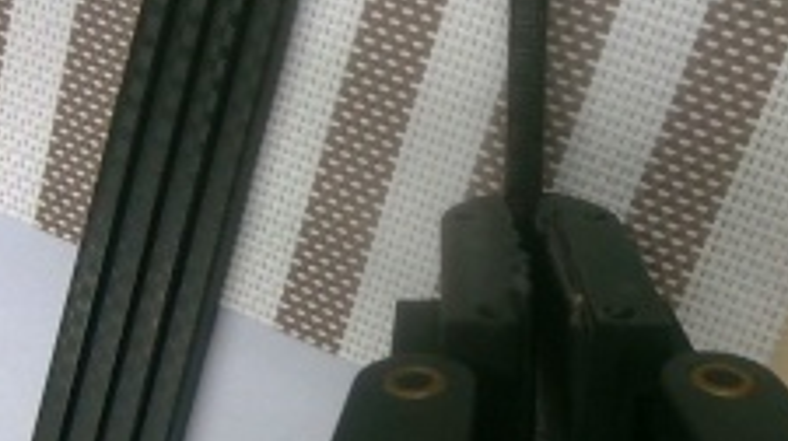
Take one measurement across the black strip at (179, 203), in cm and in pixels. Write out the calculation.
True size ~ 2.3 cm
Edge pixels: (99, 183), (238, 219)
Size in the image = sqrt((238 - 99)**2 + (219 - 183)**2) = 144 px
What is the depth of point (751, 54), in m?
0.10
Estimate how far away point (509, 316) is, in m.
0.07
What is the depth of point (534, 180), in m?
0.11
